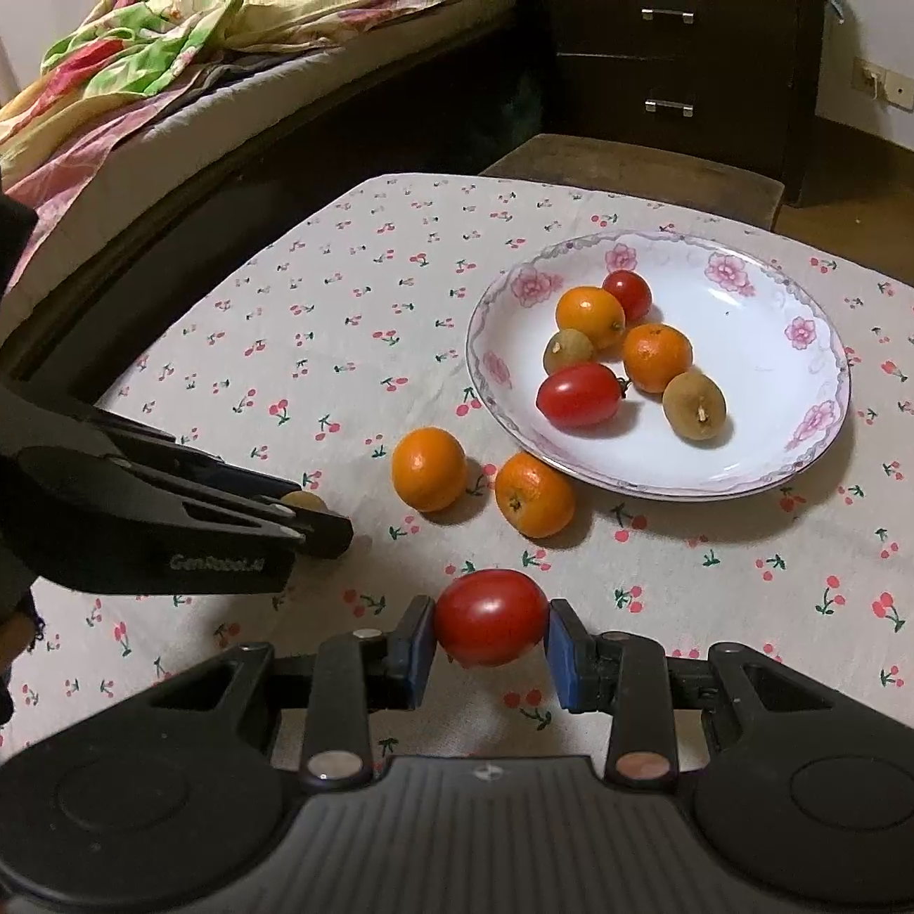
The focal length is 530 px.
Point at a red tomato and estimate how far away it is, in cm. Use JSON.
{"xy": [491, 617], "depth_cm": 13.2}
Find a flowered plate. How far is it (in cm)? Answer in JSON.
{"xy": [786, 436], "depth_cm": 20.4}
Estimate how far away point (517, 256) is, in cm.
33.4
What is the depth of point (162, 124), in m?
0.303
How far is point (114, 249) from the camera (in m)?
0.321
